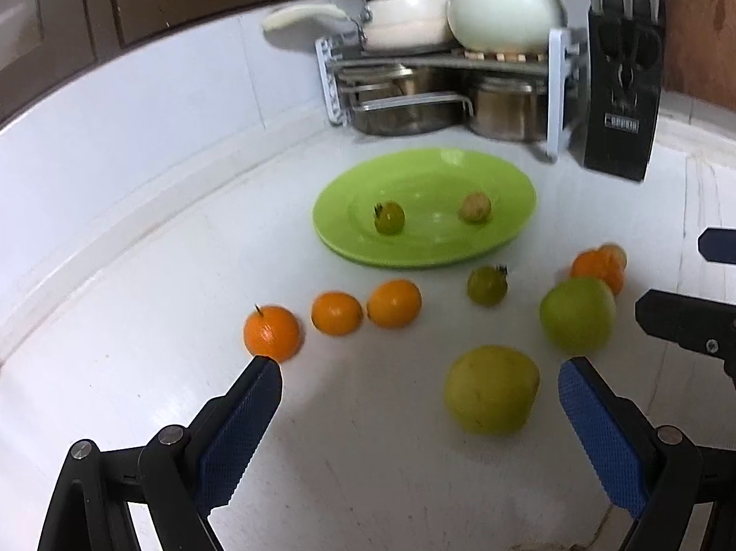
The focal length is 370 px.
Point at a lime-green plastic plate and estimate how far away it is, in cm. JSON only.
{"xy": [424, 171], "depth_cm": 41.9}
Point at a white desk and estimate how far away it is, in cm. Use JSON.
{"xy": [128, 272], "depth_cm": 33.9}
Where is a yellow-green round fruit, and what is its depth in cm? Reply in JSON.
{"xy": [491, 388], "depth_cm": 16.0}
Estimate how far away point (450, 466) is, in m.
0.170
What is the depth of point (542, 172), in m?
0.410
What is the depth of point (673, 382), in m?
0.184
